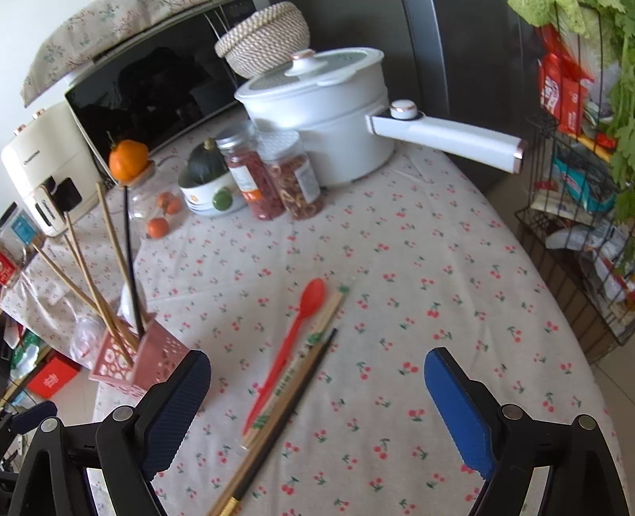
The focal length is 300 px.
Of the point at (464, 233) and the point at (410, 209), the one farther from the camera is the point at (410, 209).
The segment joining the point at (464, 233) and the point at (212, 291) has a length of 0.337 meters.
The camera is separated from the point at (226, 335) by 0.335 meters.
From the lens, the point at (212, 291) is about 0.388 meters away.
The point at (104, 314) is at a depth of 0.244 meters.
